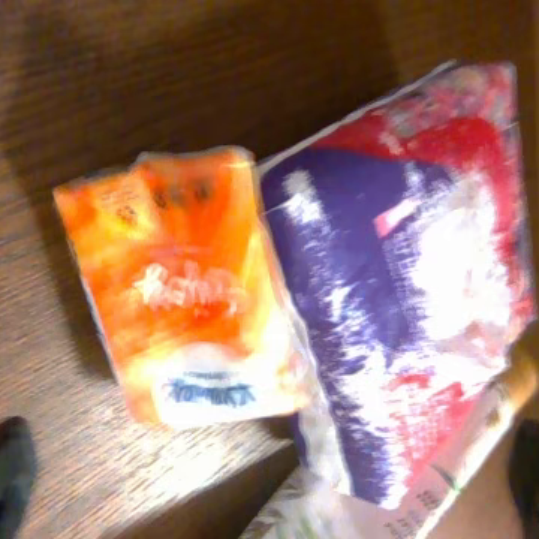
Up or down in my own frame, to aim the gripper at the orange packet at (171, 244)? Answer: It's up in the gripper's frame.
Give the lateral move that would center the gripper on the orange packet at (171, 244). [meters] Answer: About 0.026m left.
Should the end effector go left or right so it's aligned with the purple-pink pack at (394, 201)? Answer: Looks like right.
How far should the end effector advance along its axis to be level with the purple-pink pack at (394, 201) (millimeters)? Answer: 72mm or so.
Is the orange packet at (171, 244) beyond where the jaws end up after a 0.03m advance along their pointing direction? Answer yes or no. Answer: Yes
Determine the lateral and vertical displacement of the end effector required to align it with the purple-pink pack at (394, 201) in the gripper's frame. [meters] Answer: Shift 0.039m right and 0.028m up.
